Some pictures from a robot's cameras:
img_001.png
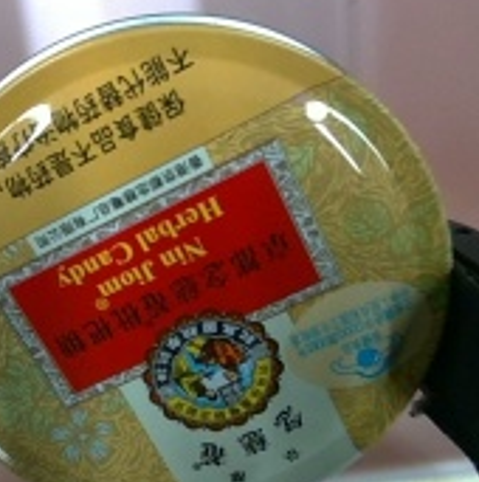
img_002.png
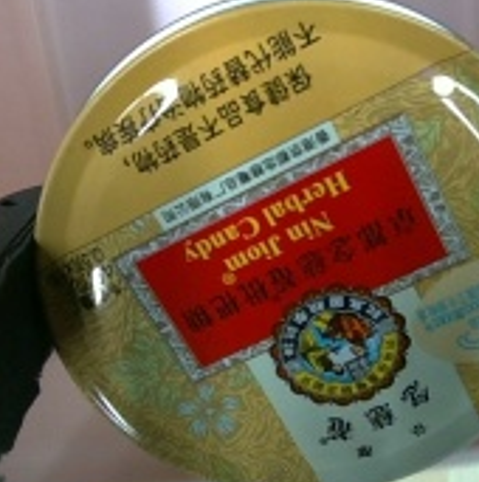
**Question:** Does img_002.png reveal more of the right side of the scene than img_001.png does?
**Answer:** no

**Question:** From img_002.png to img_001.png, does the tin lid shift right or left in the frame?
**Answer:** left

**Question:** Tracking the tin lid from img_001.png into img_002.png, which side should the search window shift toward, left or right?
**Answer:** right

